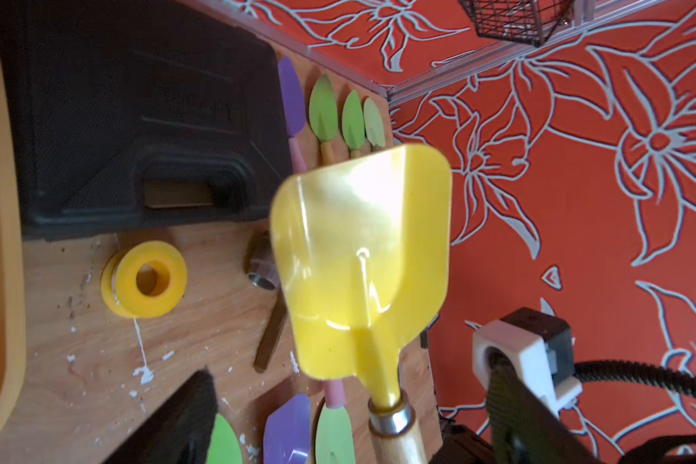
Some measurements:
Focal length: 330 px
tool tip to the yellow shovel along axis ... 2 in.
